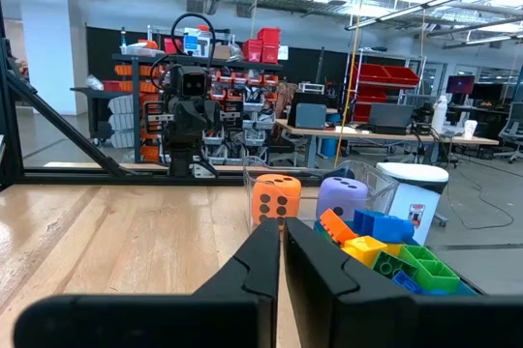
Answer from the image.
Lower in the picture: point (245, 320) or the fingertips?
Point (245, 320)

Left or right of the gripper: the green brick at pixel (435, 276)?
Right

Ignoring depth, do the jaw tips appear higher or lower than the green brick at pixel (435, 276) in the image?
Higher

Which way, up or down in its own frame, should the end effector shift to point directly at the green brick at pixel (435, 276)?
Down

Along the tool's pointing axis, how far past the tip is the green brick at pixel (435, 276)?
16.8 cm

